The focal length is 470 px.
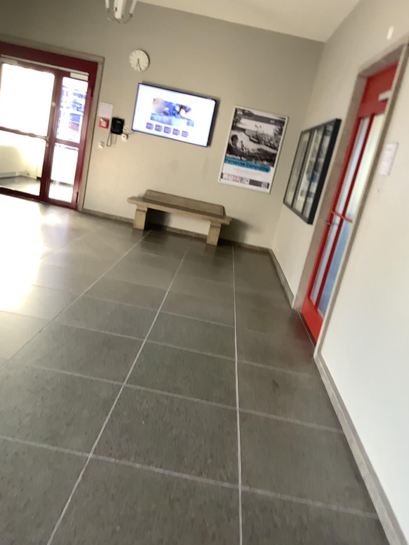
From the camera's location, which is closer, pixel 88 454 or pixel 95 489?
pixel 95 489

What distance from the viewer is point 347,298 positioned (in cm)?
333

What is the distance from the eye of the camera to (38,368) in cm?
273

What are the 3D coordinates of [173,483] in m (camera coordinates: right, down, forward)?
(-0.14, 0.92, 2.05)

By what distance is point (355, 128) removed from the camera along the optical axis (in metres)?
4.24

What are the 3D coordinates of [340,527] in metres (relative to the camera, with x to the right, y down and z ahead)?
(0.58, 1.09, 2.01)

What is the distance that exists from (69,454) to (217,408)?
936mm

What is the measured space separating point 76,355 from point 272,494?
1500 millimetres

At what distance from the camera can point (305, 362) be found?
368 centimetres

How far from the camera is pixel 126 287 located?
4.56 metres

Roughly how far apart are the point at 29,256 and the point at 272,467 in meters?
3.49

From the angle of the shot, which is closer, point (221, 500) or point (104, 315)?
point (221, 500)

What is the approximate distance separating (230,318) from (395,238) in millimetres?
1954

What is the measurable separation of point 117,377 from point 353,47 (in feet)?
13.4

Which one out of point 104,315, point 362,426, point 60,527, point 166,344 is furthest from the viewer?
point 104,315

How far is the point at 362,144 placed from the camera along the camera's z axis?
4.00m

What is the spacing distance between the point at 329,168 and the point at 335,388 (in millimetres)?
2608

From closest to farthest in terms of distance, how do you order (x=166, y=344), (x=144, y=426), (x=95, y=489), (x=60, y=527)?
(x=60, y=527)
(x=95, y=489)
(x=144, y=426)
(x=166, y=344)

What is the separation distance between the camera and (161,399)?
2.70m

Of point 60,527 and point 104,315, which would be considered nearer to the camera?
point 60,527

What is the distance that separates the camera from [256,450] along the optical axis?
2.42 meters

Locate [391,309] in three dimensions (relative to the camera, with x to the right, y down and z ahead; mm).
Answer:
(1016, 200, 2542)

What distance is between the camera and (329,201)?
465 cm
